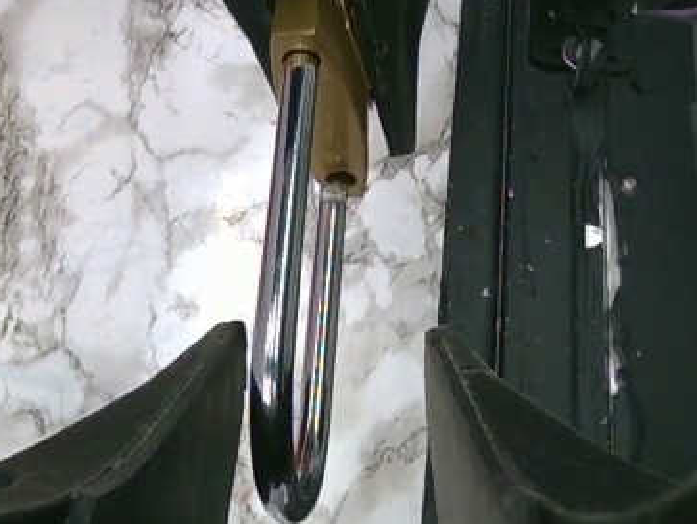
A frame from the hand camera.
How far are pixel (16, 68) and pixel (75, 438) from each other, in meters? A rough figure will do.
Approximately 0.44 m.
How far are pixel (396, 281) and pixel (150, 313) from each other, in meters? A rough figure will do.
Approximately 0.14 m.
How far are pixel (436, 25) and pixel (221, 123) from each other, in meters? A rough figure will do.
Approximately 0.16 m.
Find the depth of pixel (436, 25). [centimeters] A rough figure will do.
Approximately 50 cm.
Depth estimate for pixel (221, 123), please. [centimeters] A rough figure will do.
Approximately 47 cm.
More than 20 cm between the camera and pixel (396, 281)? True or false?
True.
